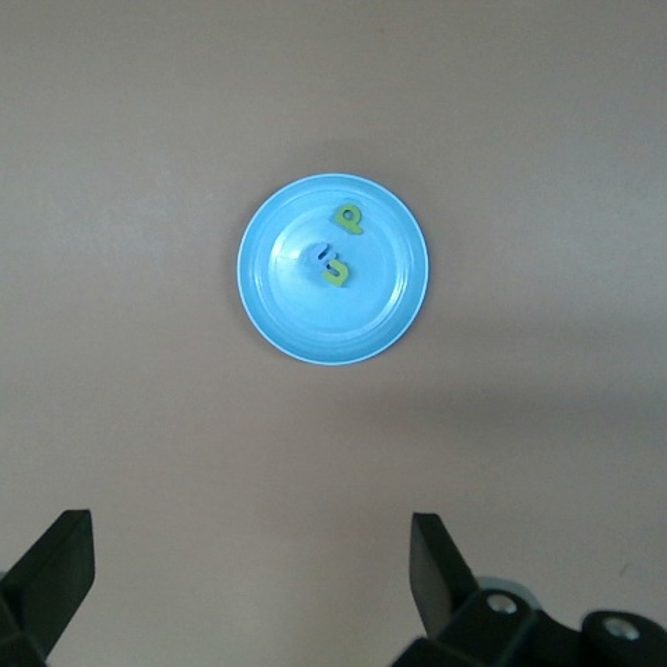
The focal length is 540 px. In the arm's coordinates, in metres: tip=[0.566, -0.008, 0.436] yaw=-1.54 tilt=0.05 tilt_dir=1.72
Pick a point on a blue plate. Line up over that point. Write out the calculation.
Blue plate: pixel (331, 257)
Going straight down, the gripper lands at: (297, 360)
Offset right in the picture ≈ 0.038 m
Offset up in the picture ≈ 0.109 m
Picture right, in the arm's axes = (cos(yaw), sin(yaw)) = (cos(-1.54), sin(-1.54)) = (0.031, -1.000)
Picture up, in the arm's axes = (-sin(yaw), cos(yaw)) = (1.000, 0.031)
Move = offset right × picture right + offset up × picture up = 0.038 × (0.031, -1.000) + 0.109 × (1.000, 0.031) = (0.110, -0.035) m
Goal = tip + move = (0.566, -0.008) + (0.110, -0.035) = (0.676, -0.043) m
Length of the move = √(0.110² + (-0.035)²) = 0.115 m
Lined up already (within 0.02 m)? 0.115 ≥ 0.02, so no
